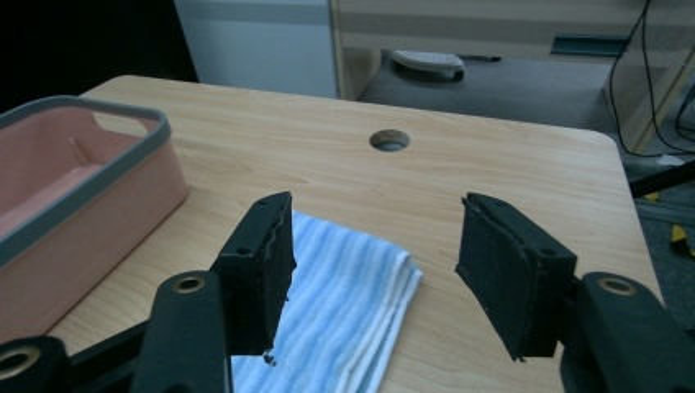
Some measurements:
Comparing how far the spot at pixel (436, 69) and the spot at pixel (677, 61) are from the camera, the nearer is the spot at pixel (677, 61).
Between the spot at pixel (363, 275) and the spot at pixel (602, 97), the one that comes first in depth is the spot at pixel (363, 275).
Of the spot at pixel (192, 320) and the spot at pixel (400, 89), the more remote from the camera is the spot at pixel (400, 89).
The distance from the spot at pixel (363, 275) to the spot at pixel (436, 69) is 1.777 m.
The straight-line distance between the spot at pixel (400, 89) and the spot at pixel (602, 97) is 0.923 m.
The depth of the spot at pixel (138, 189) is 0.316 m.
